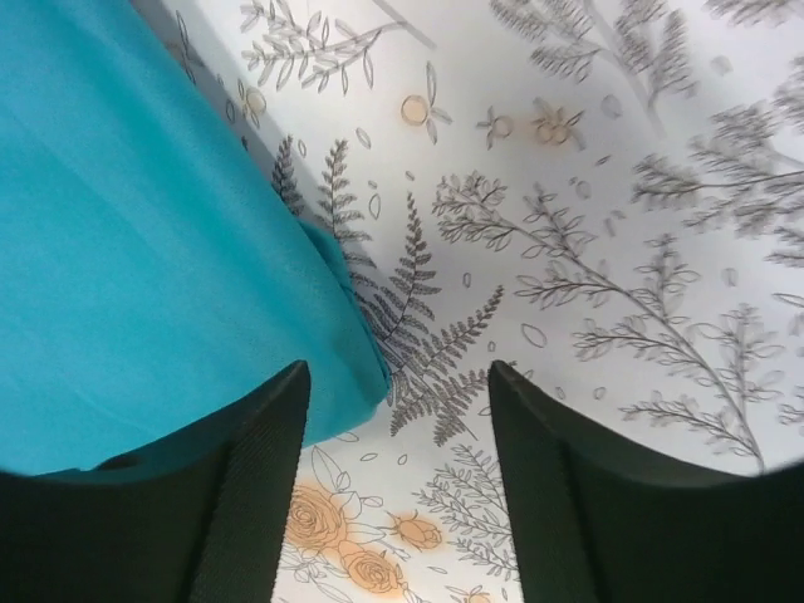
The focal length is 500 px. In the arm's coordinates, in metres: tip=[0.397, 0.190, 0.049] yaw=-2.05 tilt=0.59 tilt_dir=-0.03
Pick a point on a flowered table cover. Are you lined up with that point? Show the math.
Flowered table cover: pixel (557, 185)
Where the gripper would land: (424, 329)
Error right in the picture ≈ 0.041 m
Error up in the picture ≈ 0.053 m
Picture right, in the arm's axes = (cos(yaw), sin(yaw)) = (cos(-2.05), sin(-2.05)) = (-0.461, -0.887)
Picture up, in the arm's axes = (-sin(yaw), cos(yaw)) = (0.887, -0.461)
Move = error right × picture right + error up × picture up = 0.041 × (-0.461, -0.887) + 0.053 × (0.887, -0.461) = (0.028, -0.061) m
Target = tip + move = (0.397, 0.190) + (0.028, -0.061) = (0.425, 0.129) m
Distance to move = √(0.028² + (-0.061)²) = 0.067 m
Lined up (within 0.02 m)? 0.067 ≥ 0.02, so no
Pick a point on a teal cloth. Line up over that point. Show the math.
Teal cloth: pixel (163, 283)
Where the gripper would land: (424, 329)
Error right in the picture ≈ -0.094 m
Error up in the picture ≈ 0.016 m
Picture right, in the arm's axes = (cos(yaw), sin(yaw)) = (cos(-2.05), sin(-2.05)) = (-0.461, -0.887)
Picture up, in the arm's axes = (-sin(yaw), cos(yaw)) = (0.887, -0.461)
Move = error right × picture right + error up × picture up = -0.094 × (-0.461, -0.887) + 0.016 × (0.887, -0.461) = (0.058, 0.076) m
Target = tip + move = (0.397, 0.190) + (0.058, 0.076) = (0.455, 0.266) m
Distance to move = √(0.058² + 0.076²) = 0.096 m
Lined up before moving (within 0.02 m)? 0.096 ≥ 0.02, so no
